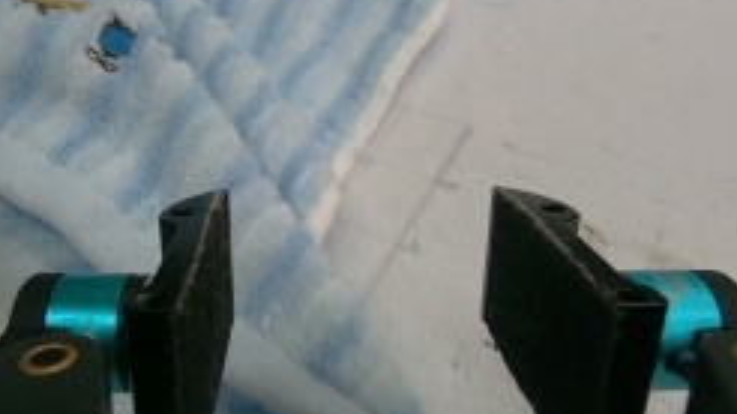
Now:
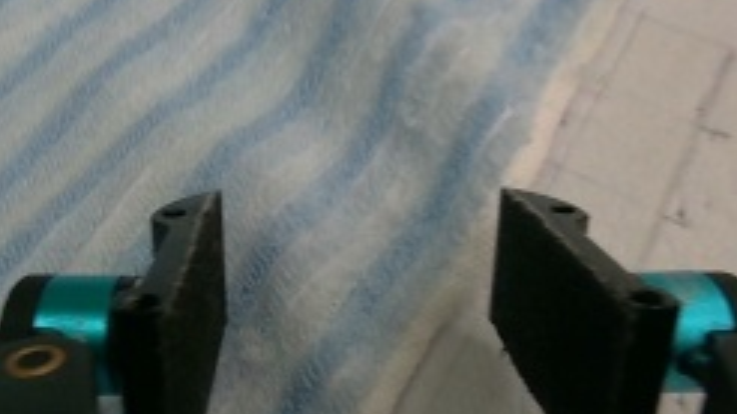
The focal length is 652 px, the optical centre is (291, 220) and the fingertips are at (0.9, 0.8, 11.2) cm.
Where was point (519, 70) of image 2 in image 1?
[316, 148]
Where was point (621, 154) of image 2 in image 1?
[374, 204]
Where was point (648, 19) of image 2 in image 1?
[411, 109]
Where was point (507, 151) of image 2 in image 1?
[307, 206]
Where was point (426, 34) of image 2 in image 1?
[254, 119]
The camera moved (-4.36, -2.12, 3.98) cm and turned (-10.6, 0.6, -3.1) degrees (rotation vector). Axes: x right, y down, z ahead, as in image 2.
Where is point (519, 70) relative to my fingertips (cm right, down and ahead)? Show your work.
In image 1: (316, 148)
Lens distortion: small
Corrected for the turn = (316, 148) rotated by (10.6, -0.6, 3.1) degrees = (317, 23)
Disparity in x = 317 - 519 = -202 px
Pixels from centre = 317 - 291 = 26 px
Depth = (focal length · move right - pixels from centre · move ahead) / disparity = (652 · (-4.36) - 26 · 3.98) / (-202) = (-2842.72 - 103.48) / (-202) = -2946.2 / (-202) = 14.6 cm
Right of the camera = (x - centre x) · depth / focal length = (519 - 291) · 14.6 / 652 = 5.1 cm
Down from the camera = (y - centre y) · depth / focal length = (70 - 220) · 14.6 / 652 = -3.4 cm
From the fingertips = (right, down, depth) - fingertips = (5.1, -3.4, 14.6) - (0.9, 0.8, 11.2) = (4.2, -4.2, 3.4) cm
Would the fingertips close on that exact spot? no
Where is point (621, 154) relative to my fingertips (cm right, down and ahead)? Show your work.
In image 1: (374, 204)
Lens distortion: small
Corrected for the turn = (374, 204) rotated by (10.6, -0.6, 3.1) degrees = (373, 86)
Disparity in x = 373 - 621 = -248 px
Pixels from centre = 373 - 291 = 82 px
Depth = (focal length · move right - pixels from centre · move ahead) / disparity = (652 · (-4.36) - 82 · 3.98) / (-248) = (-2842.72 - 326.36) / (-248) = -3169.08 / (-248) = 12.8 cm
Right of the camera = (x - centre x) · depth / focal length = (621 - 291) · 12.8 / 652 = 6.5 cm
Down from the camera = (y - centre y) · depth / focal length = (154 - 220) · 12.8 / 652 = -1.3 cm
From the fingertips = (right, down, depth) - fingertips = (6.5, -1.3, 12.8) - (0.9, 0.8, 11.2) = (5.6, -2.1, 1.6) cm
Would the fingertips close on that exact spot? no
